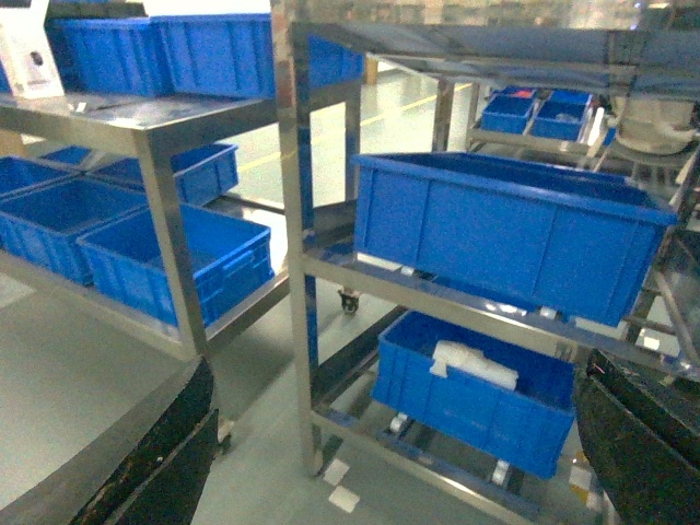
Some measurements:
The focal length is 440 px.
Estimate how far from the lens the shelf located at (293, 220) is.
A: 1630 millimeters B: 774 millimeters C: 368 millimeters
B

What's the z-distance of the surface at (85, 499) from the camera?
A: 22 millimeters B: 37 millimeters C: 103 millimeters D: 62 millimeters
D

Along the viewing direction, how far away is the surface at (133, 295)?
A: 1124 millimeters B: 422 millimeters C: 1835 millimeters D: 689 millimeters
A

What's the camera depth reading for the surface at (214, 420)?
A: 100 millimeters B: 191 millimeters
A

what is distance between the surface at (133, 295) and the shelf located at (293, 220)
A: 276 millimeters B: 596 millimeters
B

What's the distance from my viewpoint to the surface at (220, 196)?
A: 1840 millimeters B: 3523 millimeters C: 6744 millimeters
A

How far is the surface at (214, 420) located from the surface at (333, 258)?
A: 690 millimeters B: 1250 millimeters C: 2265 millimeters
A

